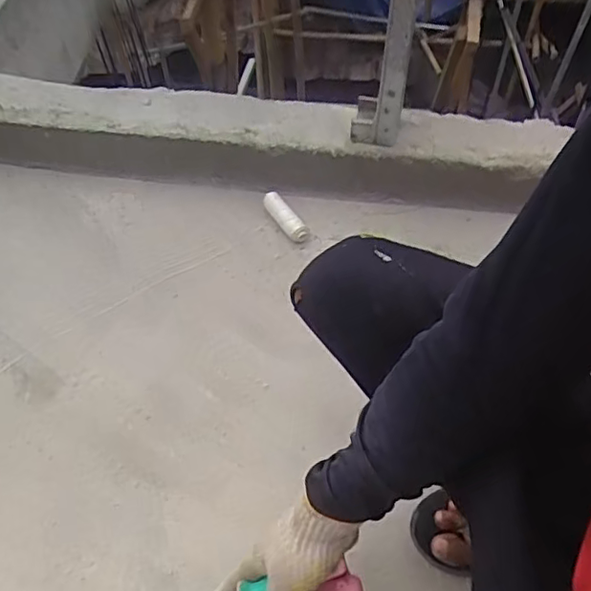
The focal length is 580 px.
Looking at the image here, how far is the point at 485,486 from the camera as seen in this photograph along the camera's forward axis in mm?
439

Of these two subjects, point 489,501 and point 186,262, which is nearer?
point 489,501

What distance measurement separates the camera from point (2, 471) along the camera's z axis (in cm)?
74.0

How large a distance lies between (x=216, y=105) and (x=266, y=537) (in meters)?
0.682

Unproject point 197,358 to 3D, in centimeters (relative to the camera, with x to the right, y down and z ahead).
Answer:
(-13.9, 8.9, 82.7)

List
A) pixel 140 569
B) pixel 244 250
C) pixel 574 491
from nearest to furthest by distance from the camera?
pixel 574 491
pixel 140 569
pixel 244 250

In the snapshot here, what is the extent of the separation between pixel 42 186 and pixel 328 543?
2.574ft

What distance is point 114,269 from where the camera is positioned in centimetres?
92.2

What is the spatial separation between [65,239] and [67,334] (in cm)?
17.7

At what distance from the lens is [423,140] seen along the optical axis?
3.058ft

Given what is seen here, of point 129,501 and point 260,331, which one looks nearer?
point 129,501

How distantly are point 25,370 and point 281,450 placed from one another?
379 mm

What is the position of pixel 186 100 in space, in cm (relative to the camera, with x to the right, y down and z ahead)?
(-18.2, -32.4, 96.8)

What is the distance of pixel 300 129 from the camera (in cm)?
96.5

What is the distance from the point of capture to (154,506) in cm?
71.9

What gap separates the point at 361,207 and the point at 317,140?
133 millimetres

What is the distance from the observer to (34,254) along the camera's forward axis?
3.025 ft

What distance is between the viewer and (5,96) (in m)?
1.005

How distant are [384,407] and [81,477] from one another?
1.532 feet

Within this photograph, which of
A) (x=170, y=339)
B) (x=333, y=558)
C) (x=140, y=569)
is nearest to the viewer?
(x=333, y=558)

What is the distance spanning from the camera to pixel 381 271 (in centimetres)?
52.4

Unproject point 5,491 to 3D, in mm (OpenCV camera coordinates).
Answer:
(-363, 245, 728)
